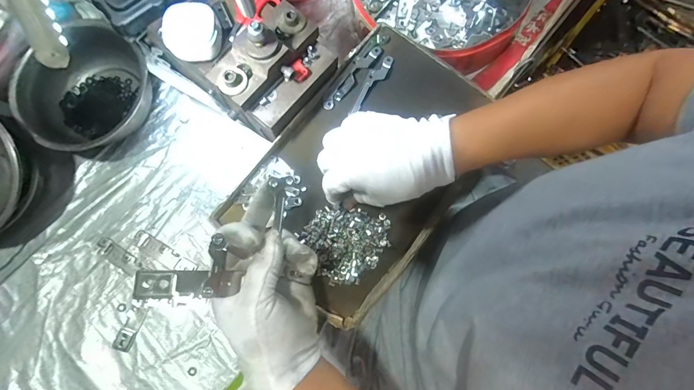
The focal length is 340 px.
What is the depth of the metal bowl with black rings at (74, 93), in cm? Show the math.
Opposite edges: (7, 90), (153, 90)
Real size ≈ 18.8 cm
Size in the image = 153 - 7 = 146 px
Depth = focal length × real size / size in the image = 340 × 18.8 / 146 = 43.8 cm
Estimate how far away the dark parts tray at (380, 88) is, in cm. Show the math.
Opposite edges: (487, 95), (318, 310)
Real size ≈ 30.5 cm
Size in the image = √((487 - 318)² + (310 - 95)²) = 273 px
Depth = focal length × real size / size in the image = 340 × 30.5 / 273 = 38.0 cm
